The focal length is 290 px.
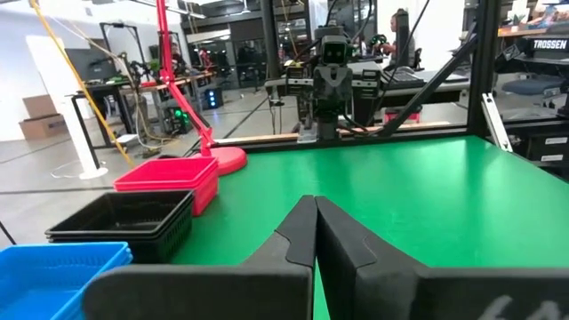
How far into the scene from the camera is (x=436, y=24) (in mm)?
3106

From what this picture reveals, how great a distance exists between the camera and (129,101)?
4.42 meters

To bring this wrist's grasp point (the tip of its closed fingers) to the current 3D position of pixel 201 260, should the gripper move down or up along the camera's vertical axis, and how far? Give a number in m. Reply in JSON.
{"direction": "down", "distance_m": 0.109}

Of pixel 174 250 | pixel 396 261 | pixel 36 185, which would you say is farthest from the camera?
pixel 36 185

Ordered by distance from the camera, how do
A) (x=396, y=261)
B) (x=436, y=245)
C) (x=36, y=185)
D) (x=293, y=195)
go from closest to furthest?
(x=396, y=261), (x=436, y=245), (x=293, y=195), (x=36, y=185)

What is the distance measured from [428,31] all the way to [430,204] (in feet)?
11.11

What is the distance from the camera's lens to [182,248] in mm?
412

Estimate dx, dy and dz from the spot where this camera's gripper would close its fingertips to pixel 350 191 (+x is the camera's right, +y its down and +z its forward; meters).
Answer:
(0.102, 0.031, 0.396)

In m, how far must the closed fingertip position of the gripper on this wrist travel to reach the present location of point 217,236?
0.35

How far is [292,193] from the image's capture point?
1.731ft

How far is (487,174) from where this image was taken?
0.50 m

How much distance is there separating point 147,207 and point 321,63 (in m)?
0.41

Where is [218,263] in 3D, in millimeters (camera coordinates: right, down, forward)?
(-88, 130, 371)

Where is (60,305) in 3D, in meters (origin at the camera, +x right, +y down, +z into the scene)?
(-0.250, 0.157, 0.314)

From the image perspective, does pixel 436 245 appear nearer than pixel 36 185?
Yes

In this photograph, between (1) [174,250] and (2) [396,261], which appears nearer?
(2) [396,261]

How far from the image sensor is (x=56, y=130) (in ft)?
16.25

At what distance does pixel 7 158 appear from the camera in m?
4.45

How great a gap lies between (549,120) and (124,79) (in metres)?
4.62

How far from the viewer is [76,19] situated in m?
4.21

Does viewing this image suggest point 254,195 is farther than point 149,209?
Yes

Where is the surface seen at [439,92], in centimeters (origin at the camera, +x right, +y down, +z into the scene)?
(51.8, -24.1, 97.0)

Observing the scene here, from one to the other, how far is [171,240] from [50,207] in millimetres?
3014

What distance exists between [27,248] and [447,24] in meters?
3.77

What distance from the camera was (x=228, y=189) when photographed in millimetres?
581

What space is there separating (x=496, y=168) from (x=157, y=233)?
1.853 ft

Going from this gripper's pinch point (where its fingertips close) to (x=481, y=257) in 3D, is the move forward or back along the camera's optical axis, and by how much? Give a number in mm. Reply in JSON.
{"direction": "forward", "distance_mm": 209}
